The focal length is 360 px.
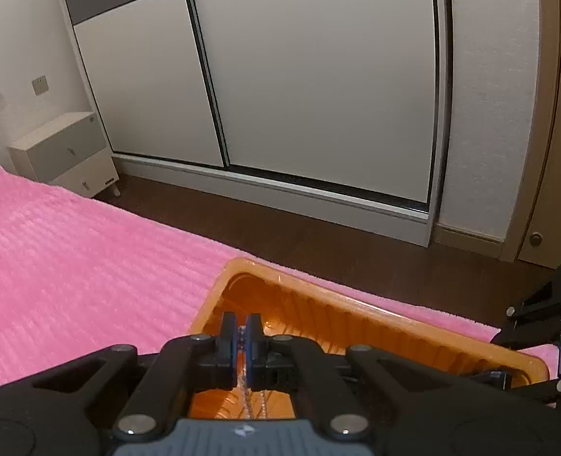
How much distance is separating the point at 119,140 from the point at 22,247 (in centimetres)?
140.1

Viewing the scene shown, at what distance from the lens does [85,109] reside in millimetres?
1726

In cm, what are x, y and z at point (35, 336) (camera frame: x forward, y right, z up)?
(38.7, -32.2, -14.6)

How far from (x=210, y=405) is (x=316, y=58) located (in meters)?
1.049

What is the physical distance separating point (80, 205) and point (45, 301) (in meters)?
0.266

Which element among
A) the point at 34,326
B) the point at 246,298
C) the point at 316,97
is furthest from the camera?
the point at 316,97

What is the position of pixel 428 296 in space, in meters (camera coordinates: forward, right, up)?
(1.068, 0.471, -0.214)

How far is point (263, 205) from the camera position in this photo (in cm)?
152.4

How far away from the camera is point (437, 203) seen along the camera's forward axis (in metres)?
1.151

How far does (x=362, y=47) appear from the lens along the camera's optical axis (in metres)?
0.958

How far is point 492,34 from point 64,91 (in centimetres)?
193.1

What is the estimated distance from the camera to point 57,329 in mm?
396

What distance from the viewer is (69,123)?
1.428 metres

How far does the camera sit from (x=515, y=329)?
197mm

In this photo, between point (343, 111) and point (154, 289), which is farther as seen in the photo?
point (343, 111)

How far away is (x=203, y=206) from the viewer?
157.7 cm

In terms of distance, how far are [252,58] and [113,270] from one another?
37.45 inches

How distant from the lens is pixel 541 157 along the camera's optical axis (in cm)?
85.2

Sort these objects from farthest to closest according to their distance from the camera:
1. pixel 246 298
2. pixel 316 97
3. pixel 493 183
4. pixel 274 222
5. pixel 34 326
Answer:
1. pixel 274 222
2. pixel 316 97
3. pixel 493 183
4. pixel 34 326
5. pixel 246 298

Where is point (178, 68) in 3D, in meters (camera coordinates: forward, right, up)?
(1.320, -0.395, 0.645)

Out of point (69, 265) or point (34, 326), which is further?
point (69, 265)

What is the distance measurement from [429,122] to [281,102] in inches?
20.17
